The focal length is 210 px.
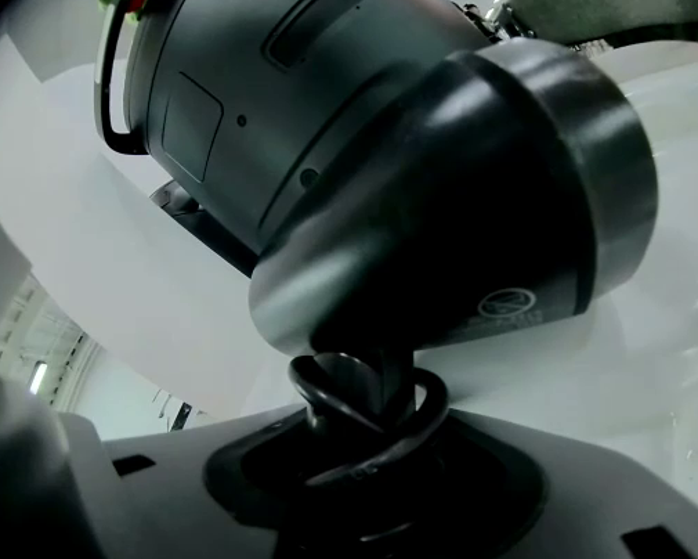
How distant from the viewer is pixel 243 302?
371 mm

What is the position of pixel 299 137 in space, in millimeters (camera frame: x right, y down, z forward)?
(-66, -179, 243)

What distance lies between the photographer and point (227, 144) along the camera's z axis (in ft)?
0.88

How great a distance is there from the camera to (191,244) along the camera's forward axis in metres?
0.34

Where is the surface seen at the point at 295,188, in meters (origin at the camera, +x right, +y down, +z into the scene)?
(-0.079, -0.131, 0.295)

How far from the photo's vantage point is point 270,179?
0.29 meters

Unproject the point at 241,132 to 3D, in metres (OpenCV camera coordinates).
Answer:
(-0.152, -0.204, 0.252)

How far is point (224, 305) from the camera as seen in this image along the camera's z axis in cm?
34.8

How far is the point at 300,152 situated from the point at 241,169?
0.354 feet

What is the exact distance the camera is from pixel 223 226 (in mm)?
408

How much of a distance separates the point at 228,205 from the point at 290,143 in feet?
0.59

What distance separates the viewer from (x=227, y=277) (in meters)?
0.37

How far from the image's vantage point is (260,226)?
1.198ft

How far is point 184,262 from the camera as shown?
32.6 cm
